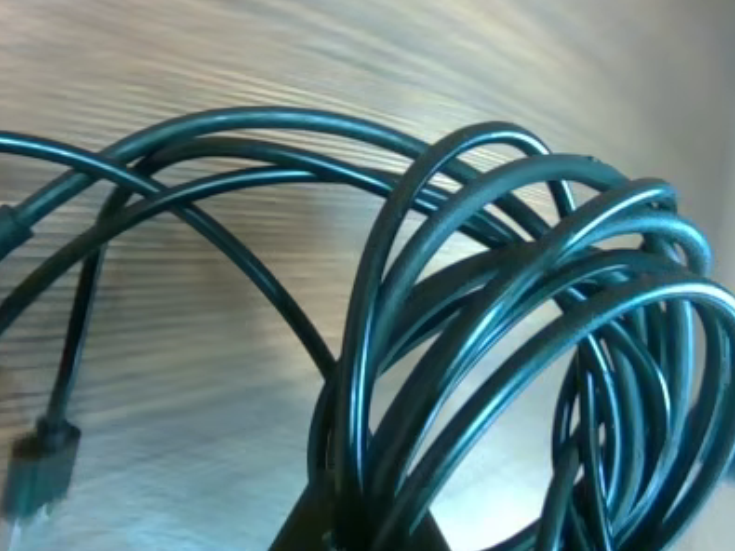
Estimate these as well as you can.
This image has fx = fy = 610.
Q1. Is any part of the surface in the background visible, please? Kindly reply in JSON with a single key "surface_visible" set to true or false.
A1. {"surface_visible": true}

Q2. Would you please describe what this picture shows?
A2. A dark cable is gathered into a loose bundle of loops on a light, streaky wood-like surface, with a connector at the lower left and part of another at the left edge.

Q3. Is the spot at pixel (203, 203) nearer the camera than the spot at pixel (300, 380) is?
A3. yes

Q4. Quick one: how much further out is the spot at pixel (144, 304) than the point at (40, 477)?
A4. 2.0 cm

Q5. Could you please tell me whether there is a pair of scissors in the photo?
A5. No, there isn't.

